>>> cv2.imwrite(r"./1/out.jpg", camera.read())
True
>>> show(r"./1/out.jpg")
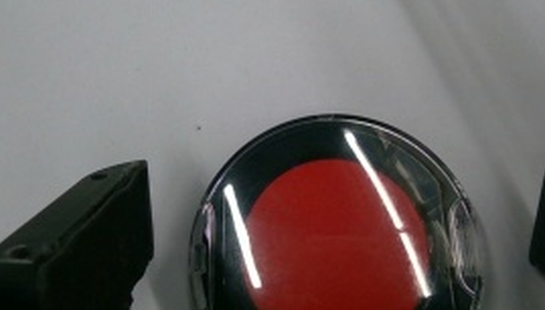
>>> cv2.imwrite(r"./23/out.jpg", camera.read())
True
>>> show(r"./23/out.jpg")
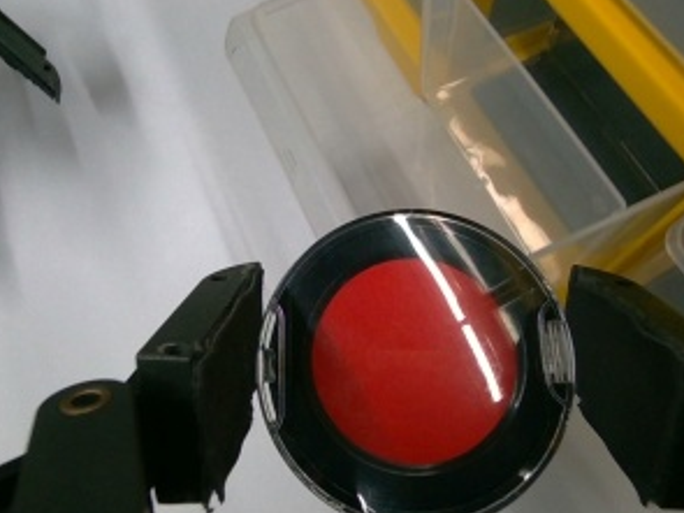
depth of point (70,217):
26.4 cm.
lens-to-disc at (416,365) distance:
8.7 cm.
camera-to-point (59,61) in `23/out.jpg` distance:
30.2 cm.
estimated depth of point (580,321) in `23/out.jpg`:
9.0 cm.
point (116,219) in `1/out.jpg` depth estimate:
7.4 cm.
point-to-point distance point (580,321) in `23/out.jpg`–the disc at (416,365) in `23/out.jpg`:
3.2 cm.
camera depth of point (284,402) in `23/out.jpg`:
8.9 cm.
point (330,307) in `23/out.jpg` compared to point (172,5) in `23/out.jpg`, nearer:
Point (330,307) in `23/out.jpg`.
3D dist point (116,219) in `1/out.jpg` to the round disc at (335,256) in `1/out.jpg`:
4.4 cm.
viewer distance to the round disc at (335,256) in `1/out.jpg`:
9.2 cm.
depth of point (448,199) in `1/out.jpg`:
9.2 cm.
